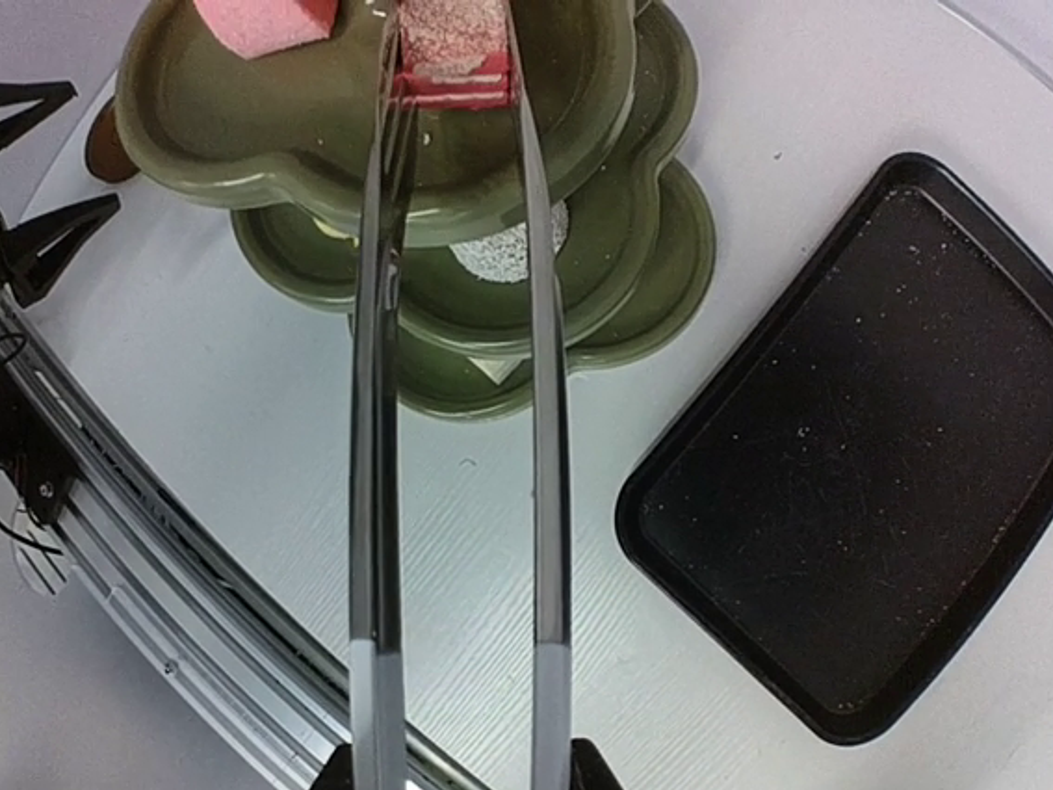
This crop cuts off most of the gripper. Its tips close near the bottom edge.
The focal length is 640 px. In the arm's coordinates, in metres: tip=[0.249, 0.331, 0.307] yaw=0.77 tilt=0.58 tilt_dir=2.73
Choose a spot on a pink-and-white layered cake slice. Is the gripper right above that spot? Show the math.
Pink-and-white layered cake slice: pixel (455, 41)
Where the gripper would land: (586, 563)
Gap right in the picture: about -0.006 m
Gap up in the picture: about 0.151 m
Picture right, in the arm's axes = (cos(yaw), sin(yaw)) = (cos(0.77), sin(0.77)) = (0.718, 0.696)
Picture up, in the arm's axes = (-sin(yaw), cos(yaw)) = (-0.696, 0.718)
Move = gap right * picture right + gap up * picture up = -0.006 * (0.718, 0.696) + 0.151 * (-0.696, 0.718) = (-0.109, 0.104) m
Goal = tip + move = (0.249, 0.331) + (-0.109, 0.104) = (0.140, 0.435) m
Distance to move = sqrt((-0.109)^2 + 0.104^2) = 0.151 m
Lined up (within 0.02 m)? 0.151 >= 0.02, so no
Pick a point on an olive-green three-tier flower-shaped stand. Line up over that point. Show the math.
Olive-green three-tier flower-shaped stand: pixel (223, 103)
Where the gripper would land: (586, 563)
Gap right in the picture: about -0.098 m
Gap up in the picture: about 0.178 m
Picture right, in the arm's axes = (cos(yaw), sin(yaw)) = (cos(0.77), sin(0.77)) = (0.718, 0.696)
Picture up, in the arm's axes = (-sin(yaw), cos(yaw)) = (-0.696, 0.718)
Move = gap right * picture right + gap up * picture up = -0.098 * (0.718, 0.696) + 0.178 * (-0.696, 0.718) = (-0.194, 0.060) m
Goal = tip + move = (0.249, 0.331) + (-0.194, 0.060) = (0.055, 0.391) m
Distance to move = sqrt((-0.194)^2 + 0.060^2) = 0.203 m
Lined up before moving (within 0.02 m)? 0.203 >= 0.02, so no
